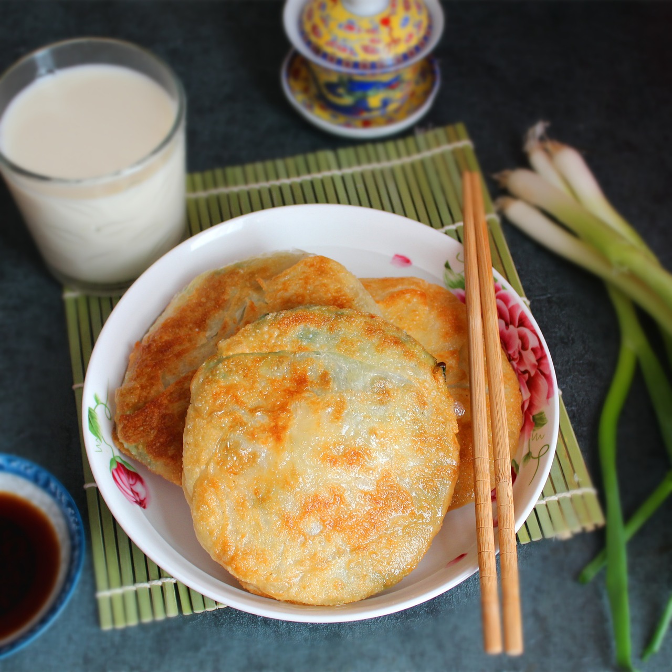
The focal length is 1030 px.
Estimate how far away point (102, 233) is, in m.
0.501
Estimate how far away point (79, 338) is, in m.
0.529
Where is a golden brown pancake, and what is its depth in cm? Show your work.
Position in the image: (319, 455)
Edges: (304, 602), (334, 308)
Apparent span = sqrt((334 - 304)**2 + (602 - 308)**2) = 296 px
Physical span ~ 12.0 cm
Depth = focal length * physical span / apparent span = 1030 * 12.0 / 296 = 41.8 cm
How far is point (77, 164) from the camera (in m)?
0.494
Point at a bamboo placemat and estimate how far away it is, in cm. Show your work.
Position in the image: (314, 180)
Edges: (100, 620), (467, 136)
Apparent span = sqrt((467 - 100)**2 + (620 - 136)**2) = 607 px
Physical span ~ 33.3 cm
Depth = focal length * physical span / apparent span = 1030 * 33.3 / 607 = 56.5 cm
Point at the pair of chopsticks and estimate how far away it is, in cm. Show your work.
Position in the image: (499, 433)
Edges: (469, 171), (506, 652)
Apparent span = sqrt((506 - 469)**2 + (652 - 171)**2) = 482 px
Physical span ~ 20.2 cm
Depth = focal length * physical span / apparent span = 1030 * 20.2 / 482 = 43.2 cm
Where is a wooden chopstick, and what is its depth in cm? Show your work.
Position in the image: (479, 428)
Edges: (469, 172), (492, 650)
Apparent span = sqrt((492 - 469)**2 + (650 - 172)**2) = 479 px
Physical span ~ 19.8 cm
Depth = focal length * physical span / apparent span = 1030 * 19.8 / 479 = 42.6 cm
